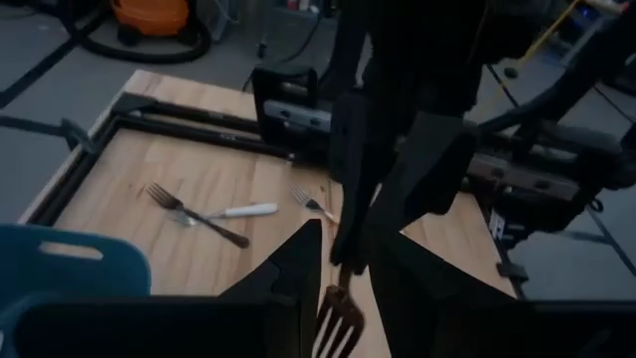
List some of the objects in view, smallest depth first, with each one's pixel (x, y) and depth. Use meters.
white handled utensil: [269, 208], 0.533 m
silver fork: [297, 192], 0.576 m
orange vacuum cleaner: [136, 19], 2.130 m

